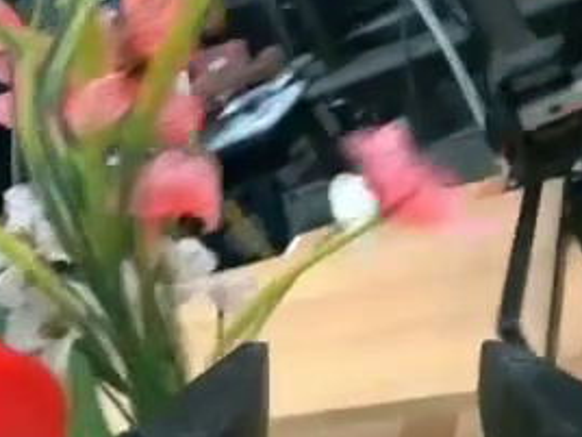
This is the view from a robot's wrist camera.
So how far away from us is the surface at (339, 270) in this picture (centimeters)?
Maybe 49.6 cm.

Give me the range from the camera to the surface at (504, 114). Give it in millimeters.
Maybe 311 mm.

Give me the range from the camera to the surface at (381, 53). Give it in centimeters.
The camera is 108.9 cm from the surface at (381, 53).

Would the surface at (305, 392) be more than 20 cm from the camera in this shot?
yes

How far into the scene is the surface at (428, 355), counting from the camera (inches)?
Maybe 14.1 in.

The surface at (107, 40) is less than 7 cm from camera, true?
no

